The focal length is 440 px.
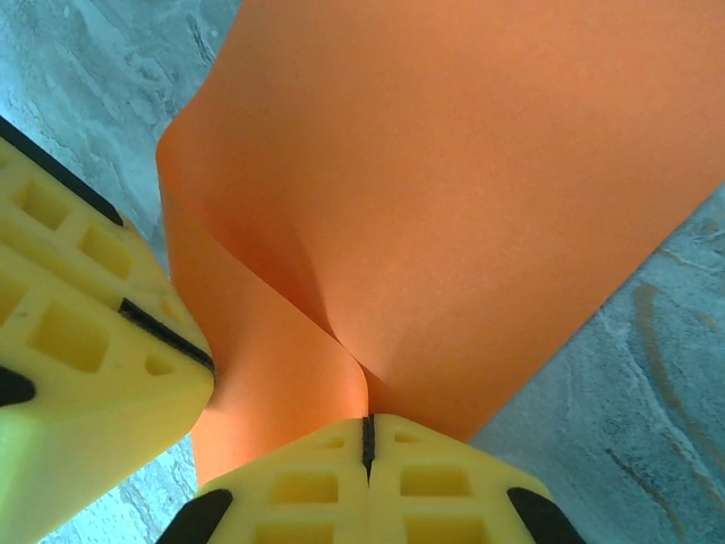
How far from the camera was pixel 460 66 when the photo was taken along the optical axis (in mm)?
79

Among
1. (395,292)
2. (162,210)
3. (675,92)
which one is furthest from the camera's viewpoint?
(162,210)

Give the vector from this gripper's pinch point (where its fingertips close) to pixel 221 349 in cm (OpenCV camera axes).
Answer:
(-3.4, -1.7, 1.0)

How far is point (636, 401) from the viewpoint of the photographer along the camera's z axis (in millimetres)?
74

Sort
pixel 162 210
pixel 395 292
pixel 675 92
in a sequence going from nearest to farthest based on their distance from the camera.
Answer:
pixel 675 92 → pixel 395 292 → pixel 162 210

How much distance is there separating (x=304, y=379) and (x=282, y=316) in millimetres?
15

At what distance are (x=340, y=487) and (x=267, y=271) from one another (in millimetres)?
52

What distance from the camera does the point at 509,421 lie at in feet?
0.274

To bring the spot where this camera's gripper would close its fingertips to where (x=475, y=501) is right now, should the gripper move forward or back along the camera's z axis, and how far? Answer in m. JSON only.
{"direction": "back", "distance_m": 0.034}

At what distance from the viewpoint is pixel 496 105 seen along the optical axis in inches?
3.04

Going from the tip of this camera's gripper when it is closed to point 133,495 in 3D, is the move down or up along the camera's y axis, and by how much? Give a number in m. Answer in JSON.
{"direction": "down", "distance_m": 0.033}

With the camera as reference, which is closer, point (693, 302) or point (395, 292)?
point (693, 302)

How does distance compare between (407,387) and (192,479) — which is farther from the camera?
(192,479)

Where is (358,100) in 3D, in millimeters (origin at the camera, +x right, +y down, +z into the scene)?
(-1, -34, 88)

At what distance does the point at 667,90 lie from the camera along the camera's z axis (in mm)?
67

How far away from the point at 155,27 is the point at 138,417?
94mm

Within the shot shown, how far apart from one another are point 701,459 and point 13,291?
0.349 feet

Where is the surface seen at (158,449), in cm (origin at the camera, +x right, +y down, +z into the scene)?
(-3.7, 3.2, 7.9)

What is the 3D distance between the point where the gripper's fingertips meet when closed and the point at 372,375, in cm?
1.4

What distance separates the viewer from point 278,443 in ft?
0.329

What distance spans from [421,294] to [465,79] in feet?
0.132

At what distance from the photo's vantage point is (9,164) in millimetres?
74

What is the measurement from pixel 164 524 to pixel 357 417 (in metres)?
0.080

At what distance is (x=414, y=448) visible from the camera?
75 mm

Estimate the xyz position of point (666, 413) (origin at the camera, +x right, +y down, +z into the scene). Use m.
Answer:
(0.050, 0.023, 0.072)

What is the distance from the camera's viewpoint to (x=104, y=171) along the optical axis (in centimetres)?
12.2
